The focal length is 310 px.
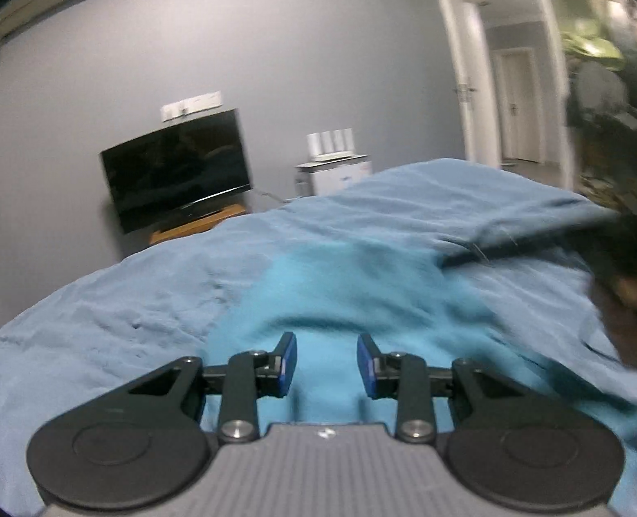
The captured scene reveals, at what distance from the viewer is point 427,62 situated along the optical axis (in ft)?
6.59

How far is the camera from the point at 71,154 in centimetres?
135.9

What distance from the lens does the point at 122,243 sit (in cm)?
164.6

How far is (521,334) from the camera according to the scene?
30.8 centimetres

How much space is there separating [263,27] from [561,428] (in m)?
2.19

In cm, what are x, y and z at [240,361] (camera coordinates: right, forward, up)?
(-2.6, 9.6, -3.4)

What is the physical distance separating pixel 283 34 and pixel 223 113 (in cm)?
72.1

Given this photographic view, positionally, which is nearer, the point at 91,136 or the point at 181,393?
the point at 181,393

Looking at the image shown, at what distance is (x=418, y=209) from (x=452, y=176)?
220 millimetres

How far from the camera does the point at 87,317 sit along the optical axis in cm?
54.8

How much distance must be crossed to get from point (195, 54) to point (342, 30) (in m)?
1.01

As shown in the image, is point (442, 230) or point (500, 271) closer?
point (500, 271)

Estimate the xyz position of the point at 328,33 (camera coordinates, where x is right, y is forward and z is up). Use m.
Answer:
(0.058, 1.704, 1.553)

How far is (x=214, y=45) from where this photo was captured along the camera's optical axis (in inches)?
58.84

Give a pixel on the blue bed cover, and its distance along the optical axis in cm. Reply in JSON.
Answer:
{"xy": [126, 304], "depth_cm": 57.2}

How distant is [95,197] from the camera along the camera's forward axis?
149.4 centimetres

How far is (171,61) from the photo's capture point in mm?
1434
